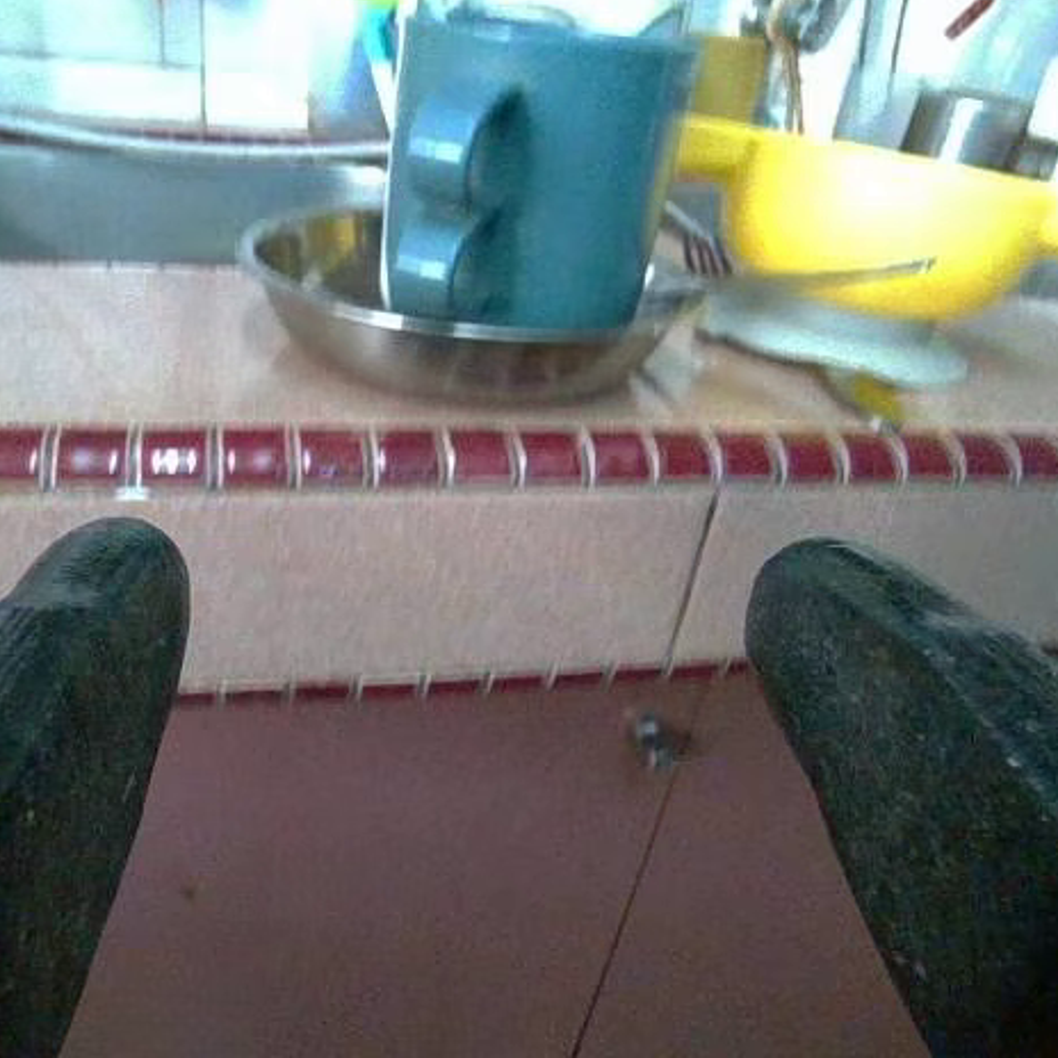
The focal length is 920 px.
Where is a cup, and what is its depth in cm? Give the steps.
Pixel: (532, 147)
Edge pixels: (390, 148), (661, 199)
Span in pixels = √((661 − 390)² + (199 − 148)²) = 276 px
Real span ≈ 7.5 cm
Distance from the camera = focal length × real span / span in pixels = 920 × 7.5 / 276 = 25.0 cm
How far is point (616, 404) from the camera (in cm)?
27.4
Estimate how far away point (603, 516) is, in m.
0.255
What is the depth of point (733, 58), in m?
0.728
